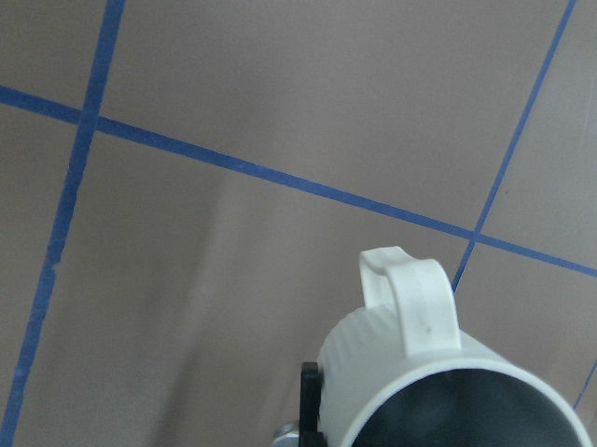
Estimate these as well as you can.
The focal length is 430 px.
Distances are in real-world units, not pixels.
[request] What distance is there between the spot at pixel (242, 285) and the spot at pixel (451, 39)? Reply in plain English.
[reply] A straight line from the spot at pixel (242, 285) to the spot at pixel (451, 39) would be 282 millimeters long.
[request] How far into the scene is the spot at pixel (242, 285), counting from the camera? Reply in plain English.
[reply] The camera sees the spot at pixel (242, 285) at a depth of 360 millimeters.
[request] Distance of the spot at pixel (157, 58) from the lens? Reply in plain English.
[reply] The distance from the camera to the spot at pixel (157, 58) is 284 millimeters.
